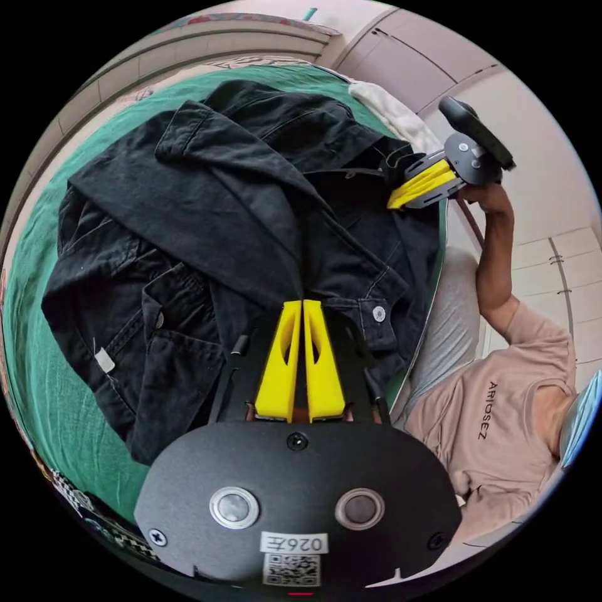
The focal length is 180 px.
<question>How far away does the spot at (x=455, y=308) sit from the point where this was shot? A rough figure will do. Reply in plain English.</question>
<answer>366 millimetres.</answer>
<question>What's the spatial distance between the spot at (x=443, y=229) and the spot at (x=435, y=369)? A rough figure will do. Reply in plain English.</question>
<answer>It's about 414 millimetres.</answer>
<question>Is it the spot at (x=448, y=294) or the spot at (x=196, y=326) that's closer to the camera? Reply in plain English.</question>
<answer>Should be the spot at (x=196, y=326).</answer>
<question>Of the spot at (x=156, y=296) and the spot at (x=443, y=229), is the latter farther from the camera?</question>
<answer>Yes</answer>
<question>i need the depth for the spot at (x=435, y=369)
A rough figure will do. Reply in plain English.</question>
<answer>Roughly 427 millimetres from the viewpoint.</answer>
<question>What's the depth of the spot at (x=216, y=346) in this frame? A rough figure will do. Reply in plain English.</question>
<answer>It's roughly 177 millimetres from the lens.</answer>
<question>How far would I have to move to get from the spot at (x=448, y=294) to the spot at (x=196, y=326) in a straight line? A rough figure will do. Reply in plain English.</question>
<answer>It's about 534 millimetres.</answer>
